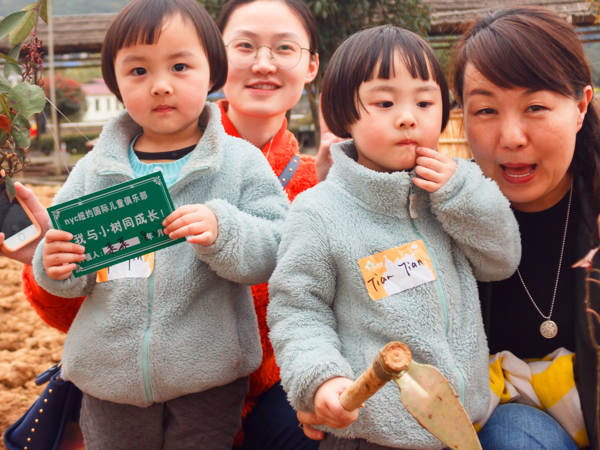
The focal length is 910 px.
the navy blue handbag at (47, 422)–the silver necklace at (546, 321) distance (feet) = 2.4
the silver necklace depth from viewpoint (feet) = 4.2
